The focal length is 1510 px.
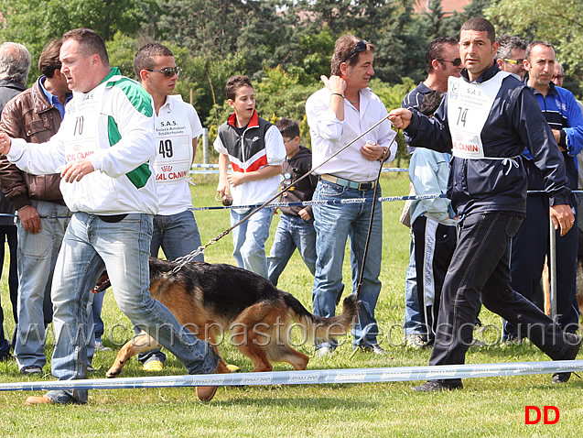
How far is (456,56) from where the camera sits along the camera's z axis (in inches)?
491

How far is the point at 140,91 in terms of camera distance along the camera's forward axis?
27.8ft

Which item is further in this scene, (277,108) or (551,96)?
(277,108)

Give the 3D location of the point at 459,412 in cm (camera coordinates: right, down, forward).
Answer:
(95, 109, 851)

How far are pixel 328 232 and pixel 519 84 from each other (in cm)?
294

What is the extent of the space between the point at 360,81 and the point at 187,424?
4.56 meters

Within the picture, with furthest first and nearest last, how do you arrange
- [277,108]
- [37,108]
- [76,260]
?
[277,108], [37,108], [76,260]

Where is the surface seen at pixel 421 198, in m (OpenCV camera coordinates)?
(1.06, -0.17, 12.34)

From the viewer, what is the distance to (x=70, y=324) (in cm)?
875

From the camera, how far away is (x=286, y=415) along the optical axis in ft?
28.1

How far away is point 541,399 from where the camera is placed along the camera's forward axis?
29.7 ft

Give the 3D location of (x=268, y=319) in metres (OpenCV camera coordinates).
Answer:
(-0.15, 0.68, 10.22)

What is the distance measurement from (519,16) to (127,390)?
68425 mm

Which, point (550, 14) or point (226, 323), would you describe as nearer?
point (226, 323)

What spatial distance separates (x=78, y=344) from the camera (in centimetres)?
888

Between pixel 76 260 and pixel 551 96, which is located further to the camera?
pixel 551 96

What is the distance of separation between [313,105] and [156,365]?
244cm

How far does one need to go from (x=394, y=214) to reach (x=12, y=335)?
78.6 ft

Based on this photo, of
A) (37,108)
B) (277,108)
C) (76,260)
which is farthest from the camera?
(277,108)

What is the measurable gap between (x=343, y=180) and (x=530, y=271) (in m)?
1.63

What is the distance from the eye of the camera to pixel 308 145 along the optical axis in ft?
185

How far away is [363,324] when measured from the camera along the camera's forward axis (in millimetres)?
12305

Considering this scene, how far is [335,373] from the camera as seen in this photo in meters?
8.80
